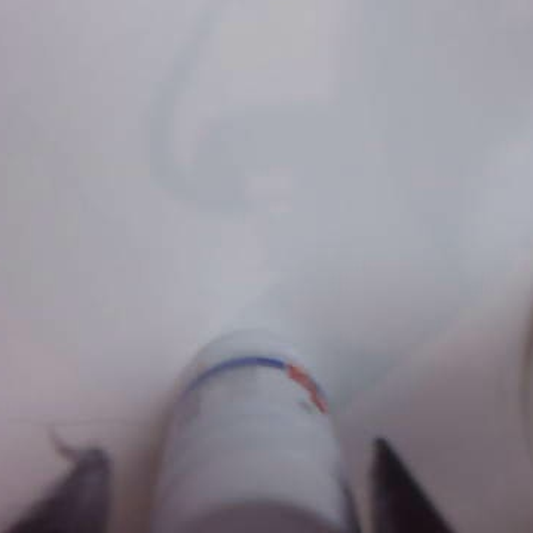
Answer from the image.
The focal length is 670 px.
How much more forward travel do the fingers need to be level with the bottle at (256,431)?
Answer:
7 mm
